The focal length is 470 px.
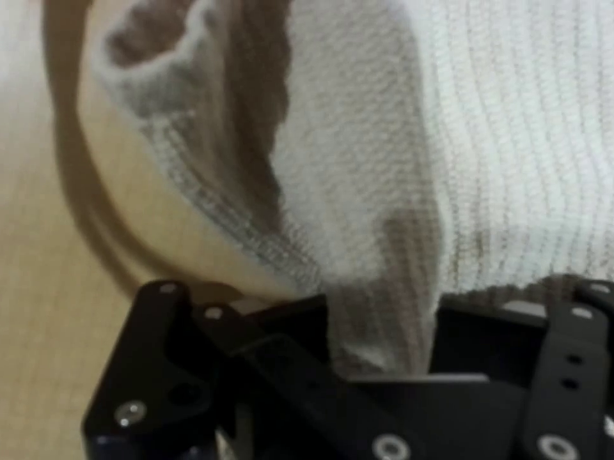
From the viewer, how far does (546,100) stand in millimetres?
144

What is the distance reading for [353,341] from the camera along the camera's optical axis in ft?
0.457

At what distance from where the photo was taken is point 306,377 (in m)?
0.086

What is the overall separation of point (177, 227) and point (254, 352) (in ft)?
0.201

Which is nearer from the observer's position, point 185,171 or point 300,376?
point 300,376

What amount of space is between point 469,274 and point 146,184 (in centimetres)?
10.2

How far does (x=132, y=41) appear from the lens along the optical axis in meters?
0.127

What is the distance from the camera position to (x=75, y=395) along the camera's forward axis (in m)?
0.147

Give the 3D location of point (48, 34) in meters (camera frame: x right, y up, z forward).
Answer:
(-0.073, 0.055, 0.128)

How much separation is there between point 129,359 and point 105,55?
0.084 metres

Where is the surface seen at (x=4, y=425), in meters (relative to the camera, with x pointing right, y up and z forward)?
(-0.098, -0.063, 0.146)

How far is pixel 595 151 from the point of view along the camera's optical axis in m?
0.146

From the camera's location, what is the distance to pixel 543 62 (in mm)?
142

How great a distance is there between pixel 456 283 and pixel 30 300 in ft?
0.434

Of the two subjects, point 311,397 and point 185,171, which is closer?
point 311,397

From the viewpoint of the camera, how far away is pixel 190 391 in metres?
0.090

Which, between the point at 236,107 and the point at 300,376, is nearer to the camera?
the point at 300,376

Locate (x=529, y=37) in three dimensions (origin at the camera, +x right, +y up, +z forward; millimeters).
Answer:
(64, 56, 141)

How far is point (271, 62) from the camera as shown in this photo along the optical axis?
137 mm

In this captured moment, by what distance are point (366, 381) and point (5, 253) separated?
11.4 centimetres

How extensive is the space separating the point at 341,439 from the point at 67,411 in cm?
11.5
